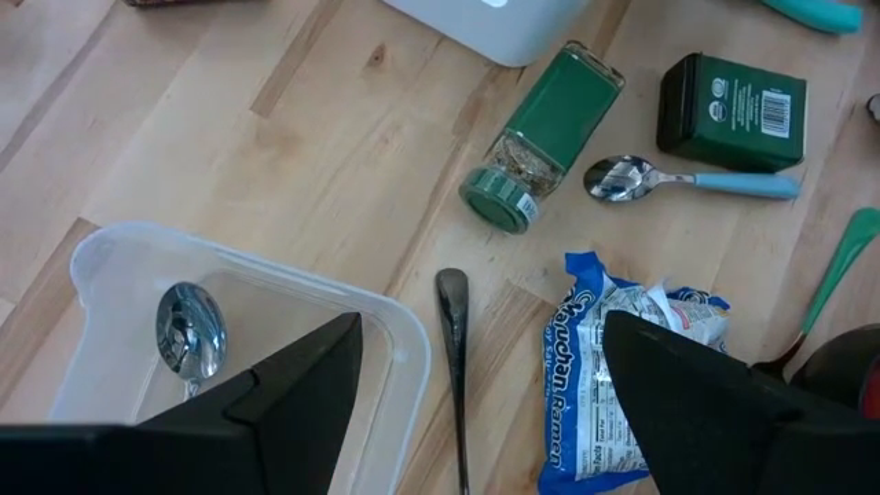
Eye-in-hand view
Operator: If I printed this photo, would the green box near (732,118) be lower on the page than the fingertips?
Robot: no
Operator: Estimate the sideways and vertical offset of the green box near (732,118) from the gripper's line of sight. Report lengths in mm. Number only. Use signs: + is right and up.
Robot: [167, 39]
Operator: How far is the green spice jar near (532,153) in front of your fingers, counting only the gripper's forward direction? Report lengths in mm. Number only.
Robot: 142
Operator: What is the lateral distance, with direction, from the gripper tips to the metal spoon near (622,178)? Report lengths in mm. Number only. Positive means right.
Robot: 100
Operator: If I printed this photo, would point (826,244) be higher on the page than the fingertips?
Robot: yes
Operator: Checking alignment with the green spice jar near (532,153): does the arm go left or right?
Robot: right
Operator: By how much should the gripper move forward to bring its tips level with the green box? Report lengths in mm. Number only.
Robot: 188
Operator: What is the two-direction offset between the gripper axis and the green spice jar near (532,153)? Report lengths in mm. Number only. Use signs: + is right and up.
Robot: [36, 24]
